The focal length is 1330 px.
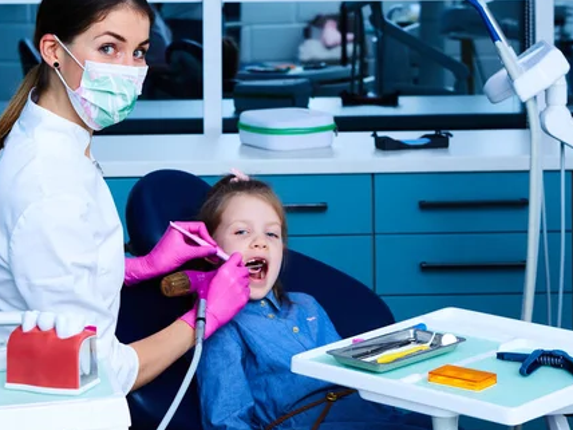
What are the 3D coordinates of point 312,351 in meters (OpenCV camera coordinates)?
(0.04, 0.22, 2.16)

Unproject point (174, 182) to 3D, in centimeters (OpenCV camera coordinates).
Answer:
(-22, -6, 266)

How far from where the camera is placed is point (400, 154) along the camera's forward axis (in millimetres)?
3501

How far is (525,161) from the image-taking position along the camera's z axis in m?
3.44

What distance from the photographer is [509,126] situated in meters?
4.15

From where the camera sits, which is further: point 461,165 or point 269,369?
point 461,165

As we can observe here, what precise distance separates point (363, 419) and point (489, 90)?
0.76 m

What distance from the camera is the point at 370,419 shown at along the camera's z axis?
97.0 inches

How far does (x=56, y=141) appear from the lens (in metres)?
2.13

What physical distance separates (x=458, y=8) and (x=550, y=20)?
0.57 meters

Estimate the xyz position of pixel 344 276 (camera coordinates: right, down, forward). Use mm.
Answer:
(122, 129, 2786)

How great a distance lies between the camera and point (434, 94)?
4476mm

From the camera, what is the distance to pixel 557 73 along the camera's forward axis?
8.50 feet

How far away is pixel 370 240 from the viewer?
3485mm

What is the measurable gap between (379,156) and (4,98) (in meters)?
1.98

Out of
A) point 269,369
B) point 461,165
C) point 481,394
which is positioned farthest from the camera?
point 461,165

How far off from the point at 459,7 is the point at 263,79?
744 millimetres

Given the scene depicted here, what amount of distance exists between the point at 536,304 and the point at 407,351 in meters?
1.44

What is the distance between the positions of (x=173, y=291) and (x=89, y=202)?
0.32m

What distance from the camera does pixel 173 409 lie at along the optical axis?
1929 mm

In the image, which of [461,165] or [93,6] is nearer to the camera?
[93,6]

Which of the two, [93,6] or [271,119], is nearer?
[93,6]

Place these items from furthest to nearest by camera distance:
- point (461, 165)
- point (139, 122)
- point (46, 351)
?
point (139, 122), point (461, 165), point (46, 351)
